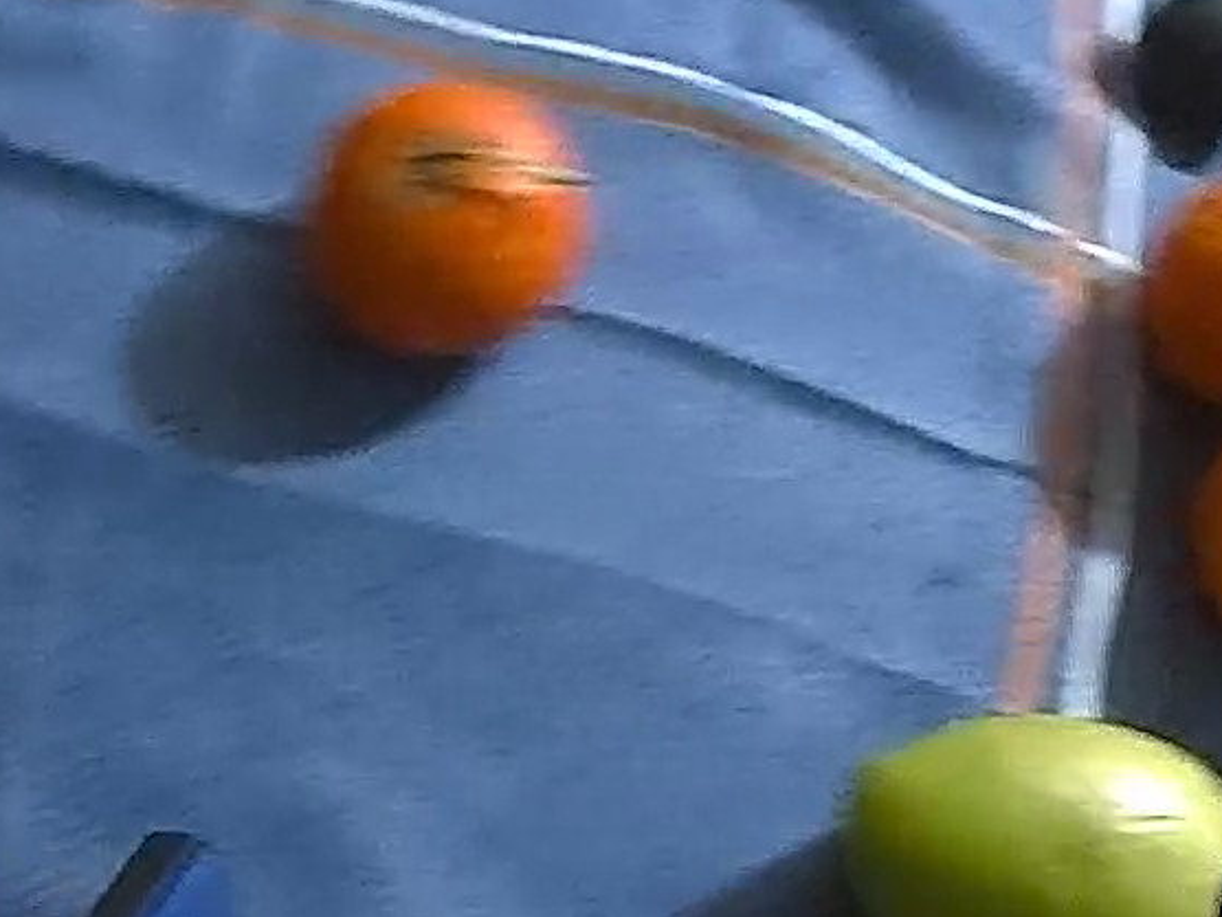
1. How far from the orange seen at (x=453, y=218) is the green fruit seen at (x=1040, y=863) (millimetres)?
103
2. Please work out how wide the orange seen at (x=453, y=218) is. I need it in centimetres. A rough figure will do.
4
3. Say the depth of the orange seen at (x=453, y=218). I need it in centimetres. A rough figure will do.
16
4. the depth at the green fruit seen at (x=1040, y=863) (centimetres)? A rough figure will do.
15
